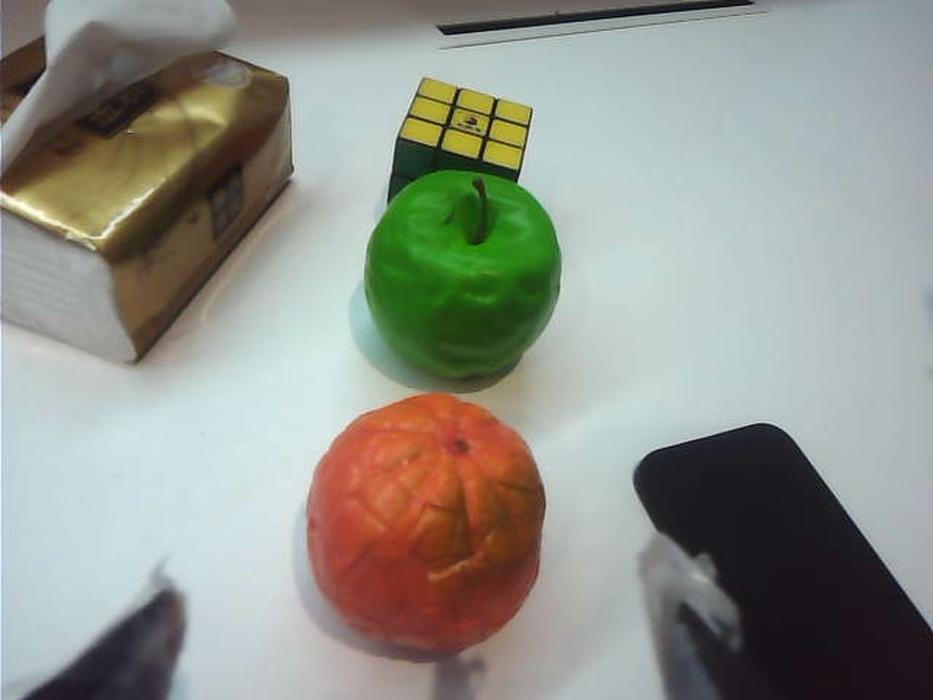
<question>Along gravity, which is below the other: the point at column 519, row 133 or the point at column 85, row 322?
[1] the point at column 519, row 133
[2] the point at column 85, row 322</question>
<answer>2</answer>
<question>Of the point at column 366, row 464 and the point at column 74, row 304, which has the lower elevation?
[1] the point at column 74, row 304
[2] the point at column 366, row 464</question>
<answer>1</answer>
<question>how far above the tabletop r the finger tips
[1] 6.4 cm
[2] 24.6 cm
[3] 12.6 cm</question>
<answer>3</answer>
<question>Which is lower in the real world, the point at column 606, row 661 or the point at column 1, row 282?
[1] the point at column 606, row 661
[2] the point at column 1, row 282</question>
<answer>1</answer>
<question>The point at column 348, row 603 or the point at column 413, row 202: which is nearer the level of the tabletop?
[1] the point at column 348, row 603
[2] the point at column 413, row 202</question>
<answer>1</answer>
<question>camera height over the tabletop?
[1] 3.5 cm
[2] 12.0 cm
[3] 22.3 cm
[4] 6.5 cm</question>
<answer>3</answer>
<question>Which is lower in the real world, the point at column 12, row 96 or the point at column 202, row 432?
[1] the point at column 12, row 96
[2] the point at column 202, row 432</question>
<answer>2</answer>
